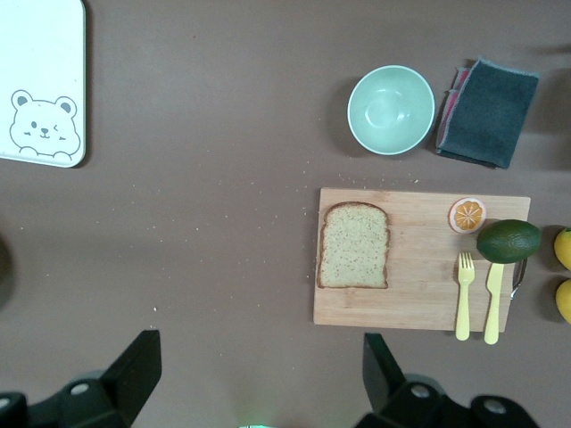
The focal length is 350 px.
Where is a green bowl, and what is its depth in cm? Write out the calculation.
Position in the image: (391, 102)
Edge pixels: (391, 65), (391, 154)
Apparent size = 154 - 65 = 89 px
Actual size ~ 12.0 cm
Depth = focal length * actual size / apparent size = 350 * 12.0 / 89 = 47.2 cm
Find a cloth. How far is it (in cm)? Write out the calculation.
Position in the image: (491, 95)
Edge pixels: (471, 162), (499, 65)
Apparent size = sqrt((499 - 471)**2 + (162 - 65)**2) = 101 px
Actual size ~ 14.2 cm
Depth = focal length * actual size / apparent size = 350 * 14.2 / 101 = 49.2 cm
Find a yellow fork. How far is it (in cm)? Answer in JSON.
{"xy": [467, 274], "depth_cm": 55.3}
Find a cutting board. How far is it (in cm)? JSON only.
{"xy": [419, 299], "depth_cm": 57.9}
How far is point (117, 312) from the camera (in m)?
0.625
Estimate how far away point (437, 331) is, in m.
0.602
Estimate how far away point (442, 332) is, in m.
0.602
